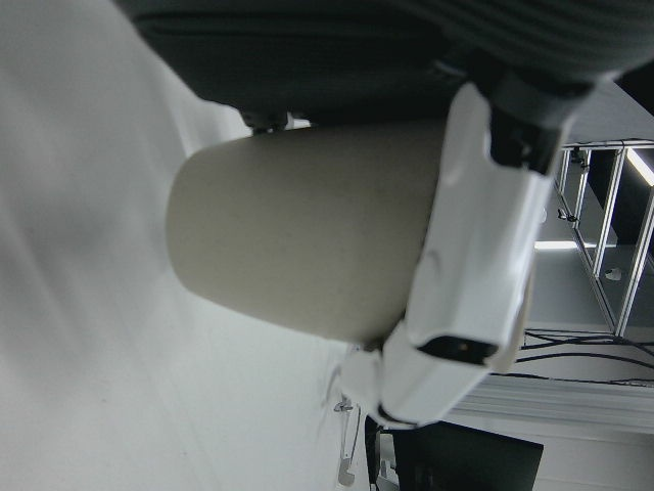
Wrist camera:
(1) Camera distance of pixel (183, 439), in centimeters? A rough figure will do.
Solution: Estimated at 27 cm.
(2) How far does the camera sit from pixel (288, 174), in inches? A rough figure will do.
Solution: The depth is 5 in.
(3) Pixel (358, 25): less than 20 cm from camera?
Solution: yes
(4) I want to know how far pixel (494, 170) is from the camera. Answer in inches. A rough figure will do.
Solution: It's about 3 in away.
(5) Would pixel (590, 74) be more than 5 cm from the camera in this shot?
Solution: yes
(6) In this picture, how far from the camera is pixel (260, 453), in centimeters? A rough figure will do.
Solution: 39 cm from the camera.
